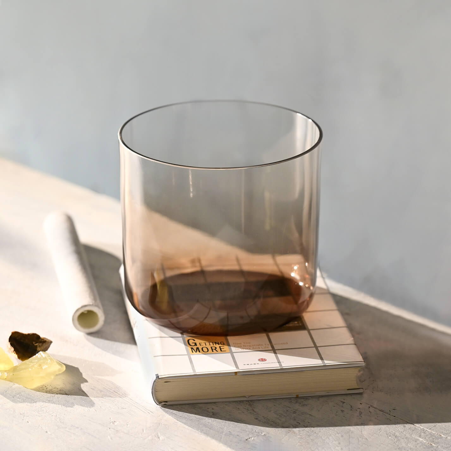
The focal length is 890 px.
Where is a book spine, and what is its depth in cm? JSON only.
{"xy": [140, 340], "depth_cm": 65.1}
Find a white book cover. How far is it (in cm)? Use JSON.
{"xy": [250, 348], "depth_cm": 62.3}
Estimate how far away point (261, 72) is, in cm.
77.7
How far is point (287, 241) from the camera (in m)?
0.625
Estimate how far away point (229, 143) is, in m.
0.724
